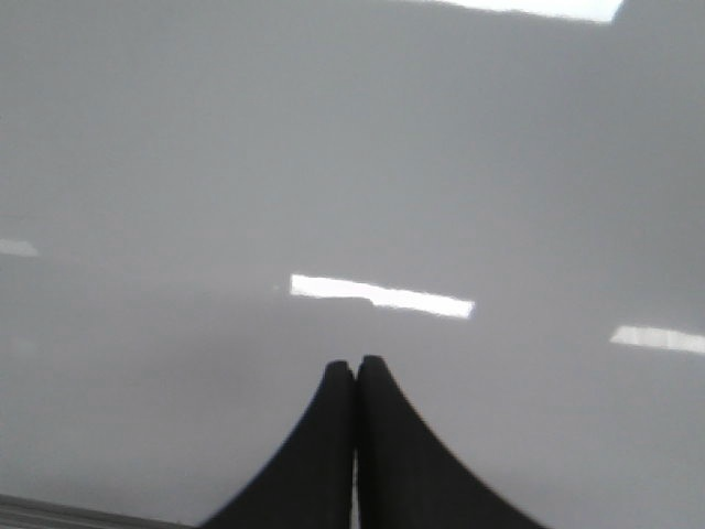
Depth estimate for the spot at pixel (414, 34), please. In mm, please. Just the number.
206
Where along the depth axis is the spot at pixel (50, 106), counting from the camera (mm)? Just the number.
198
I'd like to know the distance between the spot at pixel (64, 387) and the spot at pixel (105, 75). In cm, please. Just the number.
11.3
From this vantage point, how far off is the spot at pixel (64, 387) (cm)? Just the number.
19.0
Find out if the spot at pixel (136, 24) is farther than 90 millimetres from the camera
yes
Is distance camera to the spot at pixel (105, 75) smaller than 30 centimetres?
yes
